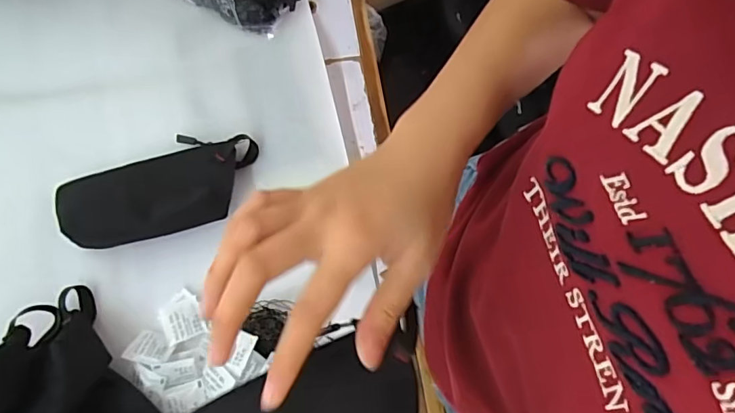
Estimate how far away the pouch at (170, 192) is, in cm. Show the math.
Edges: (56, 215), (259, 152)
Real size ≈ 22.6 cm
Size in the image = sqrt((259 - 56)^2 + (215 - 152)^2) = 213 px
Focal length ≈ 510 px
Distance from the camera = focal length * real size / size in the image = 510 * 22.6 / 213 = 54.1 cm
